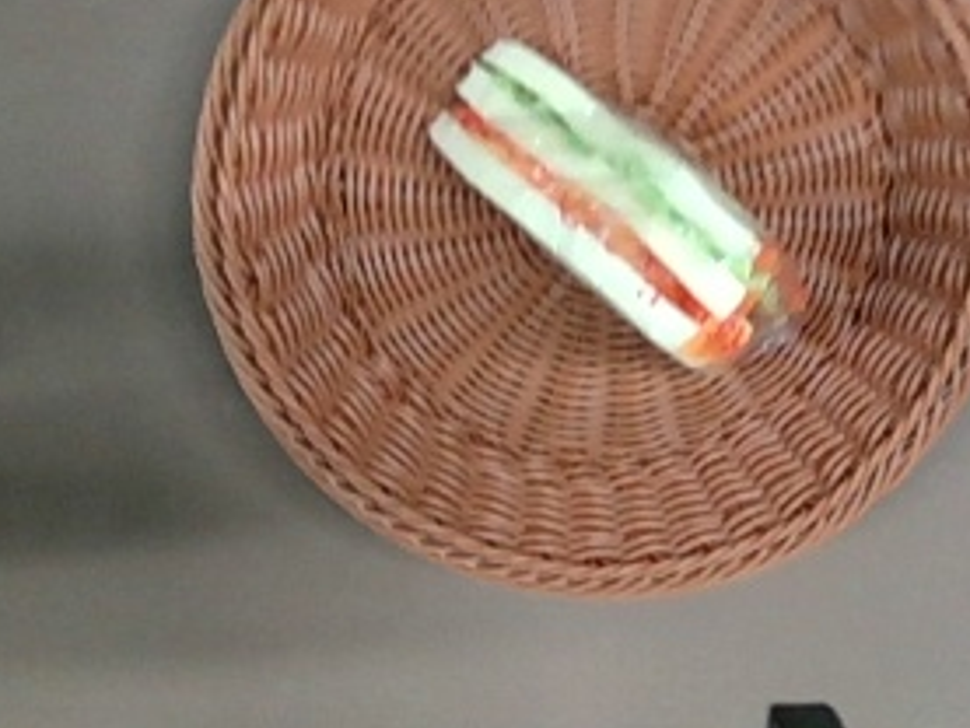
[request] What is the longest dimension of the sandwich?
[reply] That's around 6.1 inches.
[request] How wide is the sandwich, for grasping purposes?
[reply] 2.1 inches or so.
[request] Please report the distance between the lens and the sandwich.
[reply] I'd say 17.3 inches.
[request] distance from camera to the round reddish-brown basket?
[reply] Estimated at 21.0 inches.
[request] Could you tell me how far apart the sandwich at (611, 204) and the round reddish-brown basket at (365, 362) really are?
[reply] Roughly 5.7 inches in a straight line.
